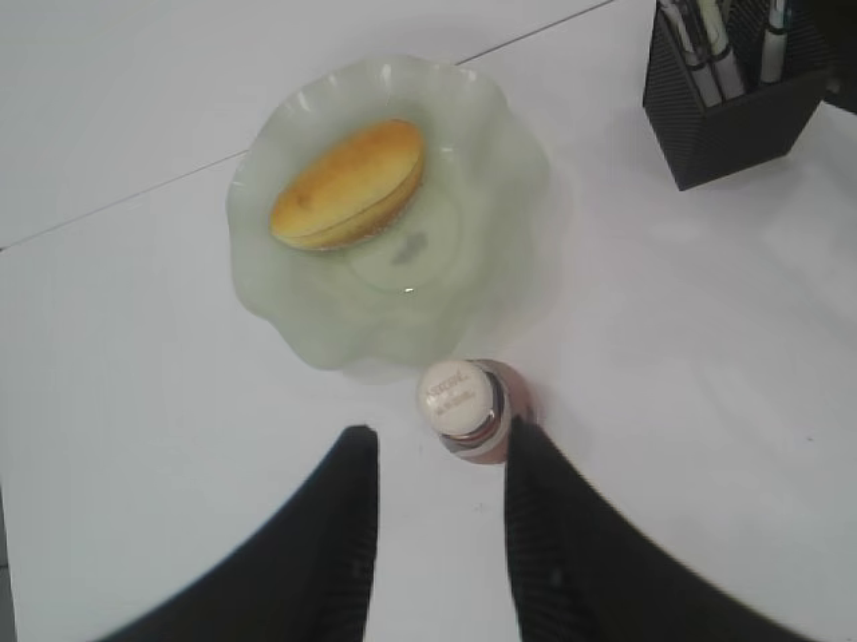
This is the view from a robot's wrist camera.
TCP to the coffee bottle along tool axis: 5.5 in
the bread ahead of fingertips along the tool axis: 12.8 in
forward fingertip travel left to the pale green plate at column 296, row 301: 12.4 in
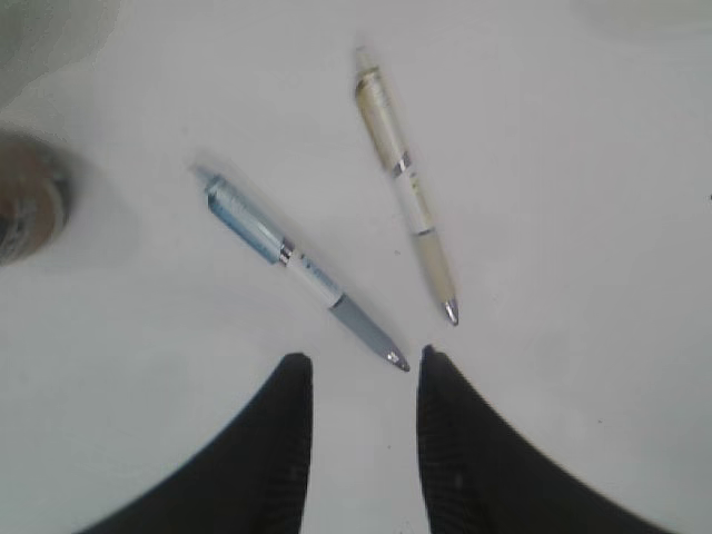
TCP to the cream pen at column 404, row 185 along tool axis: 6.4 in
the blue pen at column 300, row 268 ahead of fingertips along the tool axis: 5.8 in
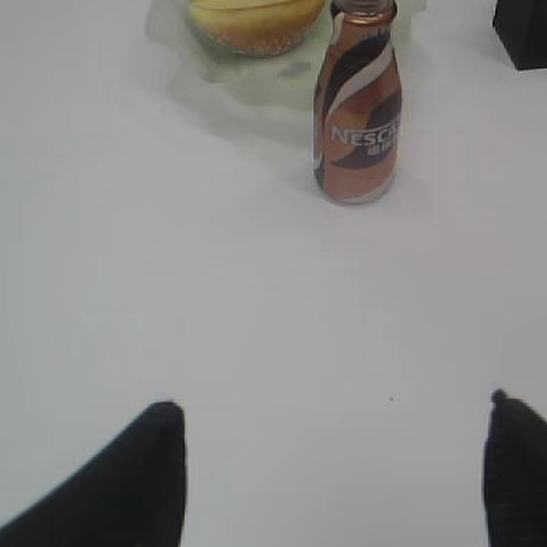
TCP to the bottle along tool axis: 12.8 in
